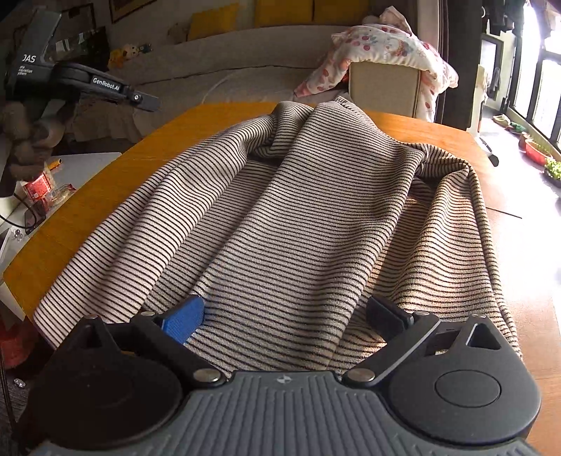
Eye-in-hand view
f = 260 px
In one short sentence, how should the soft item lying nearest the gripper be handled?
It should be grasped gently by an edge and smoothed flat to avoid adding wrinkles.
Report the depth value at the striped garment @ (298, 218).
20.3 cm
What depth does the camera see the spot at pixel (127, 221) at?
18.2 cm
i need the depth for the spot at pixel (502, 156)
151.0 cm
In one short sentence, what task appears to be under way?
A robot appears to be manipulating or folding a piece of fabric on a table.
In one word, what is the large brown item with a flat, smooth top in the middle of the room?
Table
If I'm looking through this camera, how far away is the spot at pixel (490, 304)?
12.6 cm
